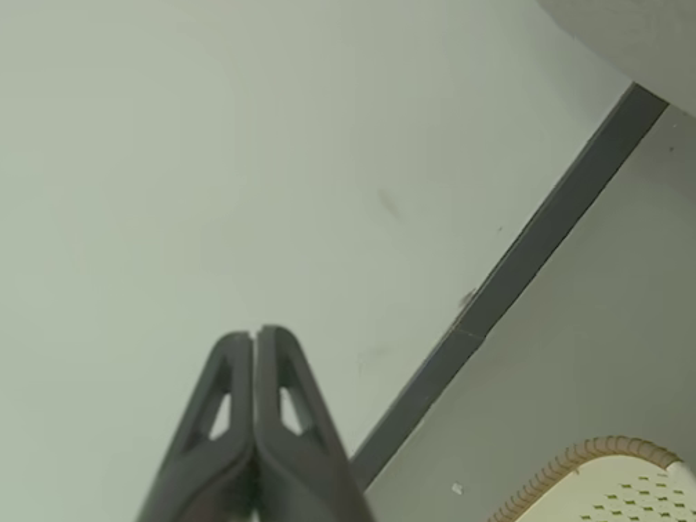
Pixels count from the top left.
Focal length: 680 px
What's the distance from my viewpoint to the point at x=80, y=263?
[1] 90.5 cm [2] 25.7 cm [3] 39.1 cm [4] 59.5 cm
[4] 59.5 cm
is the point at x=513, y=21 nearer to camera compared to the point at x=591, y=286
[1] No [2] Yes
[2] Yes
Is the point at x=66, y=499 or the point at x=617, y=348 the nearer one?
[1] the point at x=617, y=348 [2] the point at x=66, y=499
[1] the point at x=617, y=348
